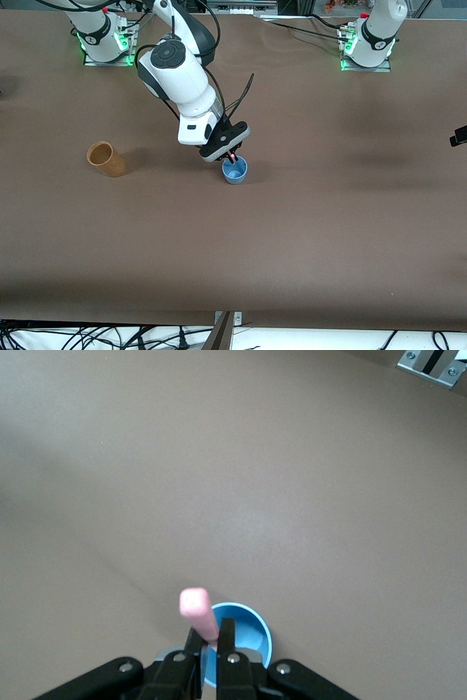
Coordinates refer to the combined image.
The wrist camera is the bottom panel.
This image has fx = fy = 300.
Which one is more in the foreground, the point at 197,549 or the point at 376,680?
the point at 376,680

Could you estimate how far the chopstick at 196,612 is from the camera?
10.6 centimetres

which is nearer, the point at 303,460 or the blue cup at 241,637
the blue cup at 241,637

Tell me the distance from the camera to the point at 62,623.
42.1 centimetres

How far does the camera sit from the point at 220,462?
44.3 centimetres

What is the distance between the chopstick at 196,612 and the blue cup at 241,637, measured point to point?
28.1 centimetres

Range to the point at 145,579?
41.5 centimetres

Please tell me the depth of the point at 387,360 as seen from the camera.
43.7 centimetres

